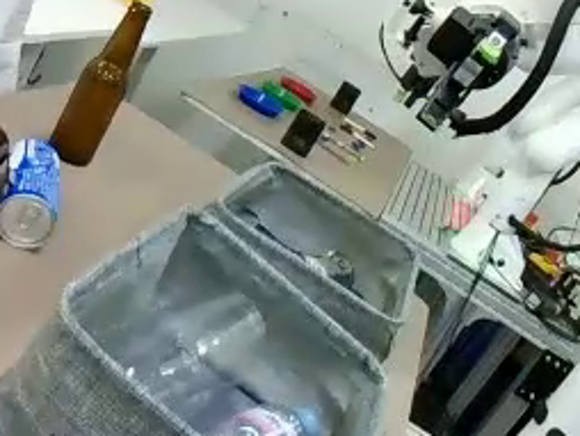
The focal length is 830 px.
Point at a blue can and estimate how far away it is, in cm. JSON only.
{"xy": [30, 192], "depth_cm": 69.1}
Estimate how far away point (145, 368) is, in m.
0.562
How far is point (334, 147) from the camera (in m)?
2.316
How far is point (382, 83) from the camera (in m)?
3.197
